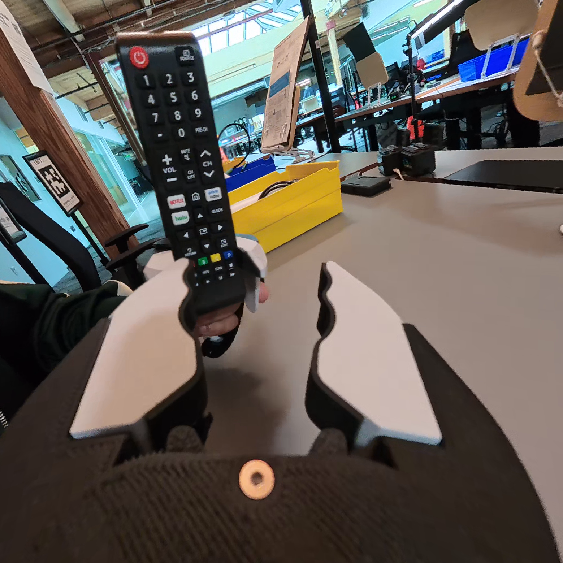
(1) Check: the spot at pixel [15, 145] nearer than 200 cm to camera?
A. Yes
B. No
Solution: B.
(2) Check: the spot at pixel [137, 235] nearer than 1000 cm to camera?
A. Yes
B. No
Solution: A.
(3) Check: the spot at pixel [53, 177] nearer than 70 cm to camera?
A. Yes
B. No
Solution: B.
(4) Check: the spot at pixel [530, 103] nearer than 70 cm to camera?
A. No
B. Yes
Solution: B.
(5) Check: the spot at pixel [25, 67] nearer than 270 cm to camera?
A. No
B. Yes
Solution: B.
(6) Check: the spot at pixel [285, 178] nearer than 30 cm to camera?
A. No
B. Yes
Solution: A.
